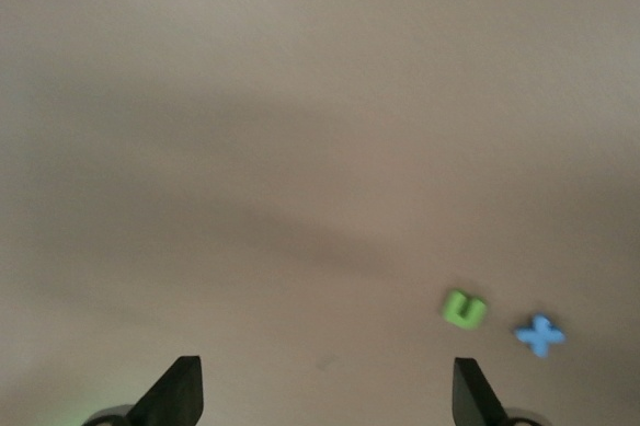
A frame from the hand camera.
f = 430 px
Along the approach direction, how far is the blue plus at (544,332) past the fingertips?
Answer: About 12.6 cm along the axis.
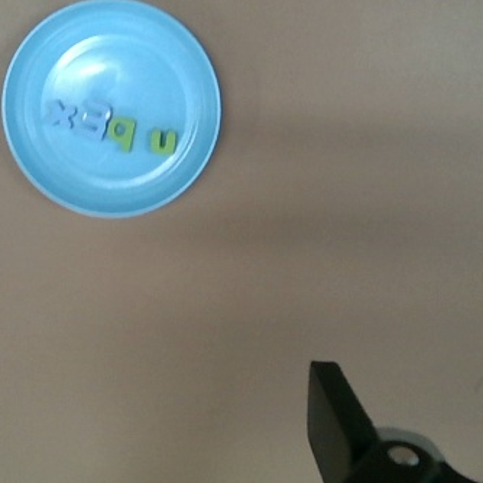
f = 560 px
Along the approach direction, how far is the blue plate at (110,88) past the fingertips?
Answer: About 37.9 cm along the axis.
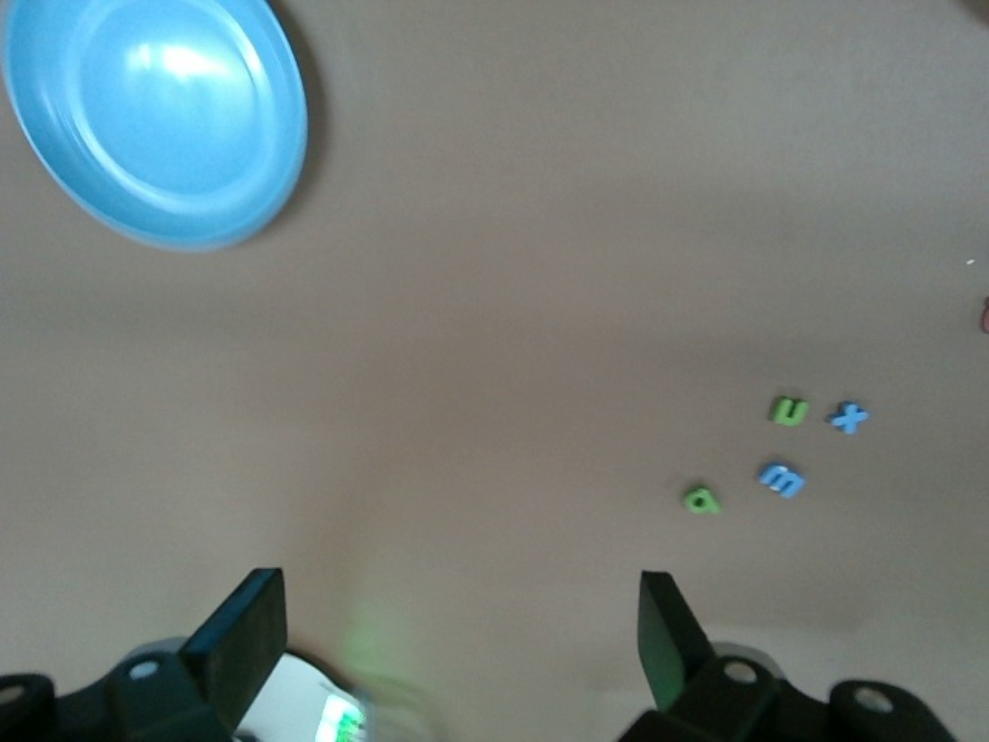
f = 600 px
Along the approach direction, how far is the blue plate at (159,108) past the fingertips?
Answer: About 27.9 cm along the axis.
